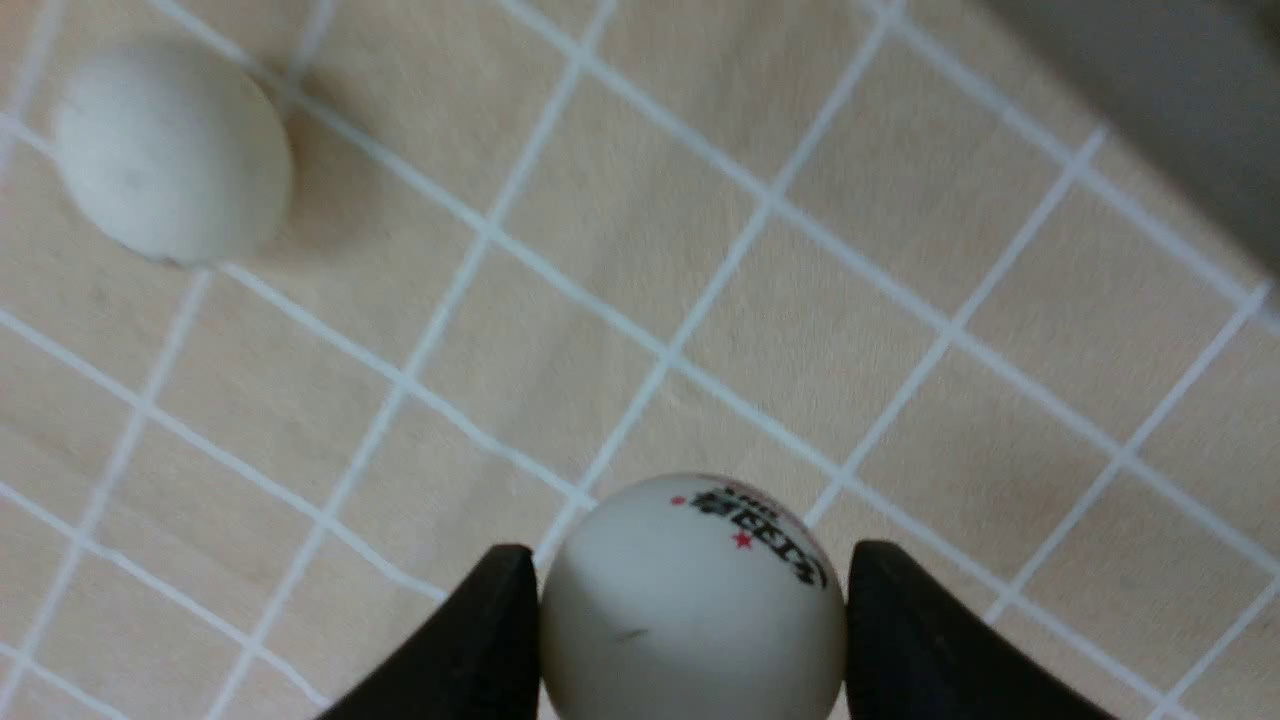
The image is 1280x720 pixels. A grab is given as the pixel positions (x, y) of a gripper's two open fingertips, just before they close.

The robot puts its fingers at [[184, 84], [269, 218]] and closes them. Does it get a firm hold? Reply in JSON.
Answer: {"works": false, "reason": "too_narrow"}

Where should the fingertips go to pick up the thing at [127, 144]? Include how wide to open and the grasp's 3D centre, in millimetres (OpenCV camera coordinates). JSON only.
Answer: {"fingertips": [[153, 33], [298, 265]], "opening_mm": 52, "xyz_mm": [-89, -46, 187]}

